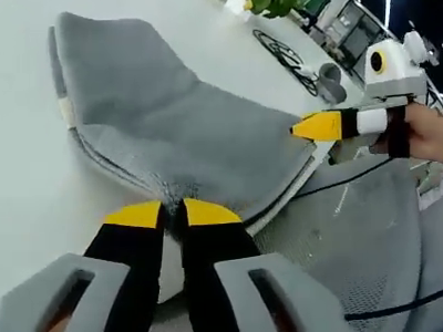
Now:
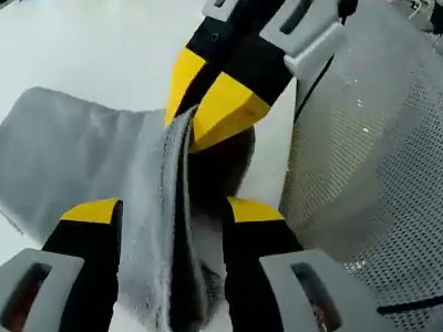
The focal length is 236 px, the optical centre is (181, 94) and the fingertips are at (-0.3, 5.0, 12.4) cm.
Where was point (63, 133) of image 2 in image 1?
[155, 68]
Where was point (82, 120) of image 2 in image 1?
[173, 71]
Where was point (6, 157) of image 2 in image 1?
[93, 42]
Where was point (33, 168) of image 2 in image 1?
[112, 67]
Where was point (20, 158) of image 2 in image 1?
[106, 53]
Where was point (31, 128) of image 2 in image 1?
[131, 44]
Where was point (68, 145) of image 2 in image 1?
[152, 77]
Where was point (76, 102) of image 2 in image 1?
[175, 58]
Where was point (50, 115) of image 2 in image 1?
[151, 49]
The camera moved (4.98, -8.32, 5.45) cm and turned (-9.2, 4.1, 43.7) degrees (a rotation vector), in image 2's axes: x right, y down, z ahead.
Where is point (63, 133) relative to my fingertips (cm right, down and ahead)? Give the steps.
In image 1: (155, 68)
Lens distortion: significant, but it mostly cancels in the depth
Corrected for the turn = (155, 68) rotated by (9.2, -4.1, -43.7) degrees = (113, 64)
Shift in y = 64 - 133 = -69 px
Pixels from centre = 64 - 94 = -30 px
Depth = (focal length * move down - pixels from centre * move ahead) / shift = (236 * (-8.32) - (-30) * 5.45) / (-69) = (-1963.52 - (-163.5)) / (-69) = -1800.02 / (-69) = 26.1 cm
Right of the camera ≈ -14.4 cm
Down from the camera ≈ 4.7 cm
Offset = (right, down, depth) - fingertips = (-14.4, 4.7, 26.1) - (-0.3, 5.0, 12.4) = (-14.1, -0.3, 13.7) cm
Is that point where the fingertips would close? no
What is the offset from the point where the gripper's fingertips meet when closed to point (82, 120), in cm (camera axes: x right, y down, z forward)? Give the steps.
In image 1: (173, 71)
Lens distortion: small
Corrected for the turn = (173, 71) rotated by (9.2, -4.1, -43.7) degrees = (129, 54)
Shift in y = 54 - 120 = -66 px
Pixels from centre = 54 - 94 = -40 px
Depth = (focal length * move down - pixels from centre * move ahead) / shift = (236 * (-8.32) - (-40) * 5.45) / (-66) = (-1963.52 - (-218)) / (-66) = -1745.52 / (-66) = 26.4 cm
Right of the camera ≈ -11.8 cm
Down from the camera ≈ 3.0 cm
Offset = (right, down, depth) - fingertips = (-11.8, 3.0, 26.4) - (-0.3, 5.0, 12.4) = (-11.5, -2.0, 14.0) cm
Is that point where the fingertips would close? no
